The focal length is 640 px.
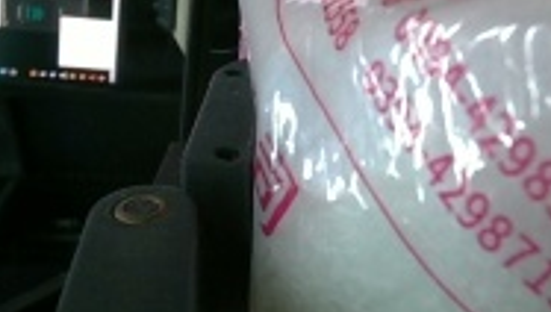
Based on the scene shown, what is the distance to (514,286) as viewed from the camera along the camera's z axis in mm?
65

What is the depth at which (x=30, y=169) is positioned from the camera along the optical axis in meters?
2.466

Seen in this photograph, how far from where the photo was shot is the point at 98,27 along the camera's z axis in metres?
2.096

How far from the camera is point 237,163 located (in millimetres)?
92

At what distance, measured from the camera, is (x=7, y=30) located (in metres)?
2.074

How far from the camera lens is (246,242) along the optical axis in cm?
8.7

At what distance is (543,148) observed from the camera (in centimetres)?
6.1

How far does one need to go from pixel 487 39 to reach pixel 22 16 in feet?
7.241

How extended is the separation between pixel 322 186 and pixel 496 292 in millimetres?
23

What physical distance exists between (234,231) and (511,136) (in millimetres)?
40

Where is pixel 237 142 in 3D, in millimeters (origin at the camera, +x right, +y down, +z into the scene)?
(-5, -2, 96)

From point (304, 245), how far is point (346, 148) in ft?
0.043

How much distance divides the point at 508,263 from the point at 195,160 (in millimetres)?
46

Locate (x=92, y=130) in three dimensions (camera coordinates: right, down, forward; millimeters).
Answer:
(-671, -97, 2425)

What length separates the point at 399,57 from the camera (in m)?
0.071

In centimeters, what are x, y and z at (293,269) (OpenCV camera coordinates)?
(0.2, 1.4, 8.0)

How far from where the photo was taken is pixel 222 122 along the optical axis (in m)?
0.101
